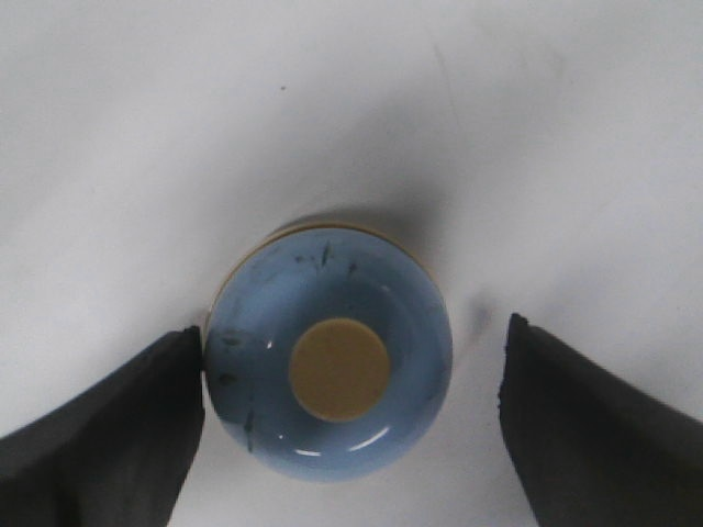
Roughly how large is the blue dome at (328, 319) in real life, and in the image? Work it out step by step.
Real size ≈ 5.7 cm
Edges: (328, 227), (328, 480)
Apparent size = 480 − 227 = 253 px
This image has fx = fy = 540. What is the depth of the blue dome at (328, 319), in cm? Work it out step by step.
Depth = focal length × real size / apparent size = 540 × 5.7 / 253 = 12.2 cm
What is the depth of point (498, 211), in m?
0.157
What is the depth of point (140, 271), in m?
0.150
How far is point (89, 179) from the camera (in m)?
0.150
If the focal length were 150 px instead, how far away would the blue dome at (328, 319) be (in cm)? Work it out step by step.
Depth = focal length × real size / apparent size = 150 × 5.7 / 253 = 3.4 cm
